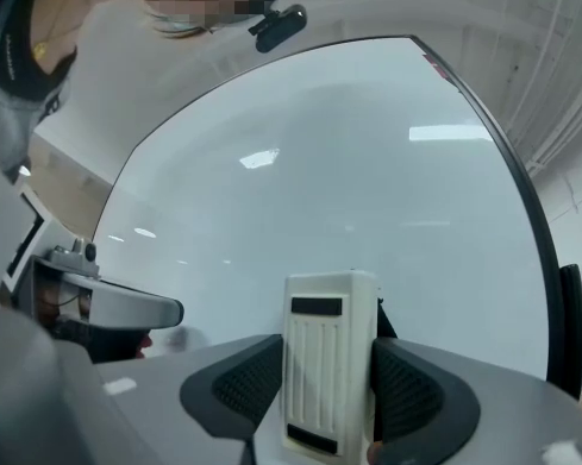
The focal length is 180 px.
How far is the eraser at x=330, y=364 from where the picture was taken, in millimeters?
The range from the camera to the eraser at x=330, y=364 is 90 mm.
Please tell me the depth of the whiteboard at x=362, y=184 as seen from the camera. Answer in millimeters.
The whiteboard at x=362, y=184 sits 175 mm from the camera.
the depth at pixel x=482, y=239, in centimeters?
Pixel x=482, y=239 sits 11.1 cm from the camera.
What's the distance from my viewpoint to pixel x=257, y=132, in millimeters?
The estimated depth of pixel x=257, y=132 from the camera is 277 mm.
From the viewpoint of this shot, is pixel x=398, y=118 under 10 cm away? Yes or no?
No
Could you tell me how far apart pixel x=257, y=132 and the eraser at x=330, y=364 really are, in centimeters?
The Euclidean distance from pixel x=257, y=132 to the eraser at x=330, y=364 measures 31.3 cm.
